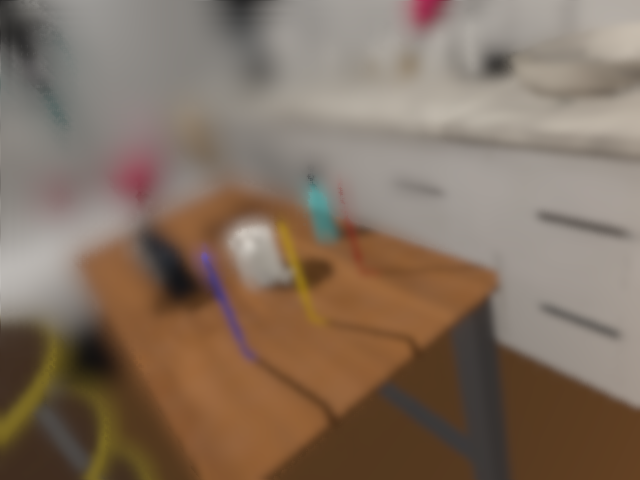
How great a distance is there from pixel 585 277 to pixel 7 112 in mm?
209

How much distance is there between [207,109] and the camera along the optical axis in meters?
0.086

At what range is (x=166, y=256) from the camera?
0.292 feet

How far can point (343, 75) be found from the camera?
0.335 ft

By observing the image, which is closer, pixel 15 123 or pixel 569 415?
pixel 15 123

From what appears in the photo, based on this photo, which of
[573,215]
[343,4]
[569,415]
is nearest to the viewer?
[343,4]

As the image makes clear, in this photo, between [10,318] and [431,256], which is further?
[431,256]

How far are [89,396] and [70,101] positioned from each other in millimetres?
53

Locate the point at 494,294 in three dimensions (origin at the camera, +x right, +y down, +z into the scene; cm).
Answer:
(6.0, 1.9, 16.1)

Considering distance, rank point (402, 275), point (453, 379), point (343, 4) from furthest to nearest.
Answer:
1. point (453, 379)
2. point (402, 275)
3. point (343, 4)

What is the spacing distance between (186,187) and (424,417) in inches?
4.43

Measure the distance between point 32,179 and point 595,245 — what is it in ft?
0.668

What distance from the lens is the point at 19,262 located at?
0.075 m

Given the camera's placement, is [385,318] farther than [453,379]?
No

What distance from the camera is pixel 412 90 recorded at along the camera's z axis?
0.115 m

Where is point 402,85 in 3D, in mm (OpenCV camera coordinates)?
(20, -37, 113)

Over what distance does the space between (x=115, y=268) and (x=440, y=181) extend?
8.6 cm

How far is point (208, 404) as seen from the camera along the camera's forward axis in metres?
0.103

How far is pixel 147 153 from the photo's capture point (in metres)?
0.082

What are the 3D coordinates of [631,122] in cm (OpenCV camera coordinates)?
(12.5, -4.7, 18.9)

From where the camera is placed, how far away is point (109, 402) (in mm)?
90

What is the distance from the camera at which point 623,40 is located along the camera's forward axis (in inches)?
6.63

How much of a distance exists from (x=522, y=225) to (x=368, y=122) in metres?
0.080
